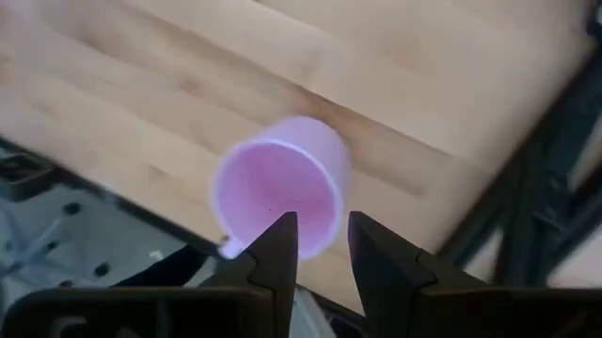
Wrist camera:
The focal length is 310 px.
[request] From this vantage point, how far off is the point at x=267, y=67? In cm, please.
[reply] 24.7 centimetres
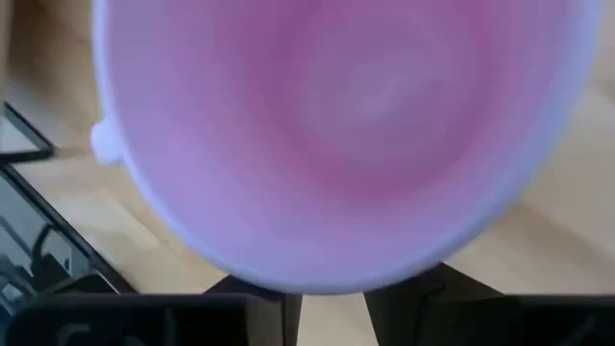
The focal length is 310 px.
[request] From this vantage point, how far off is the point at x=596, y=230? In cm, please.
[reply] 10.6 centimetres
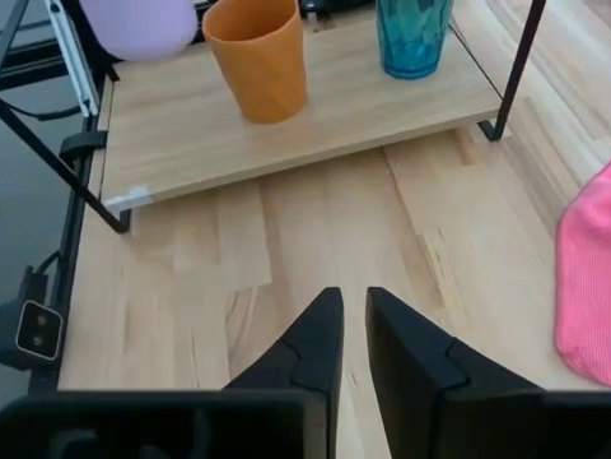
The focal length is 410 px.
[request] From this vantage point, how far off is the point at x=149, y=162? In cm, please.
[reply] 42.0 centimetres
